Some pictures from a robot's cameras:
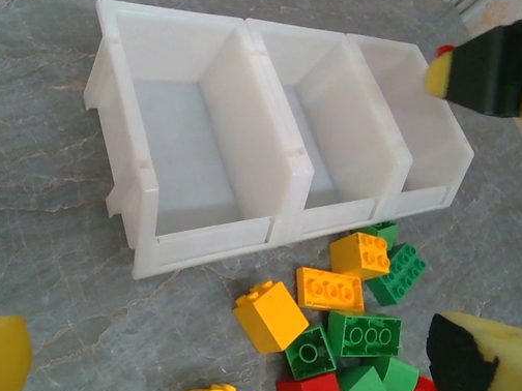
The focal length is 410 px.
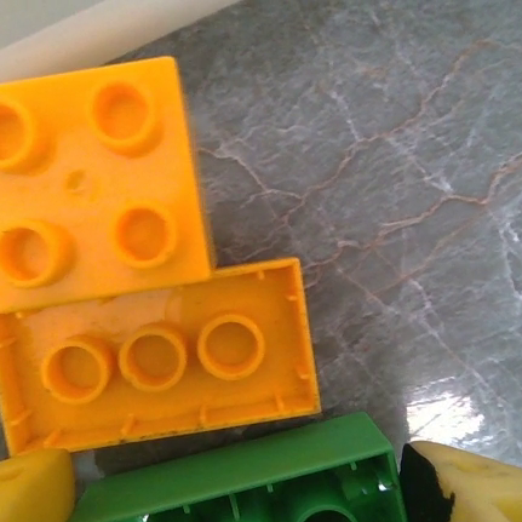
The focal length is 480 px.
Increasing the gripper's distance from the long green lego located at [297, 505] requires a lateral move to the left.
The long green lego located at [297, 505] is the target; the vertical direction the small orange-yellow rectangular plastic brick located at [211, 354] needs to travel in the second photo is down.
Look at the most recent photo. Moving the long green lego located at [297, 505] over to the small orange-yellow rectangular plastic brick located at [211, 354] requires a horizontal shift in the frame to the left.
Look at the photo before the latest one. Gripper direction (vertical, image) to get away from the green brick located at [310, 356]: up.
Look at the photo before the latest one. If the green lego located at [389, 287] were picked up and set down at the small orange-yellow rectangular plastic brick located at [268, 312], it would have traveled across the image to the left.
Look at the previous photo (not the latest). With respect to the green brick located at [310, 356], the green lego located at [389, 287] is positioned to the right in the frame.
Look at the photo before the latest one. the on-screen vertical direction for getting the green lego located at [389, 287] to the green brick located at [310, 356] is down
